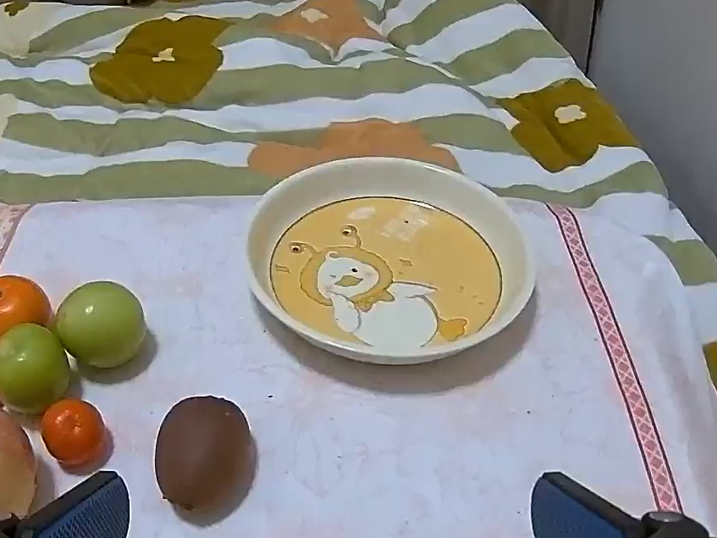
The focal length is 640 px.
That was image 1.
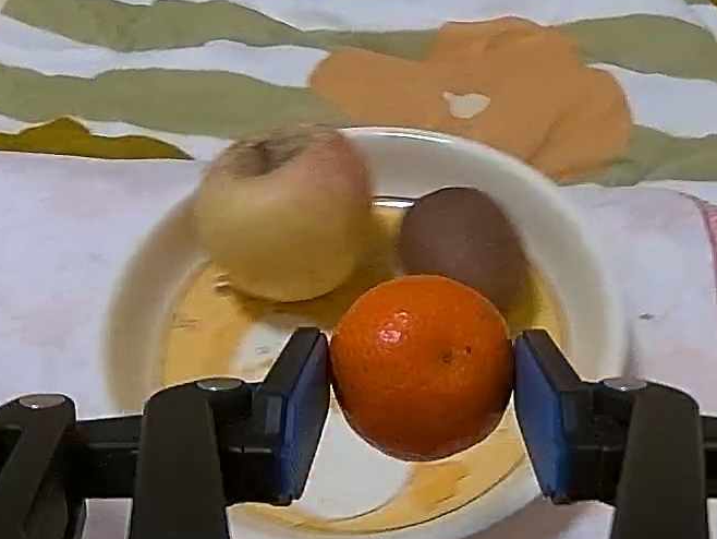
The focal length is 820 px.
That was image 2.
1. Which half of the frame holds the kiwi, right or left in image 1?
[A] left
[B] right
A
